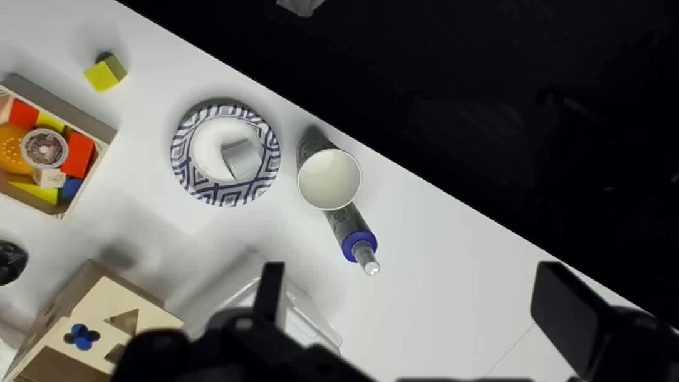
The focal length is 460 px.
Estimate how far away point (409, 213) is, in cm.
80.4
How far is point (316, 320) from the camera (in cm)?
76.8
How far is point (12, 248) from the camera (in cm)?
67.4
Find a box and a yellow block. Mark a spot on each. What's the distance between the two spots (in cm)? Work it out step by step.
Box: pixel (15, 88), depth ≈ 54.3 cm
Yellow block: pixel (46, 121), depth ≈ 58.8 cm
Difference in the image plane ≈ 3.0 cm
Depth difference = 58.8 − 54.3 = 4.5 cm
Total distance = √(difference in the image plane² + depth difference²) = √(3.0² + 4.5²) = 5.4 cm
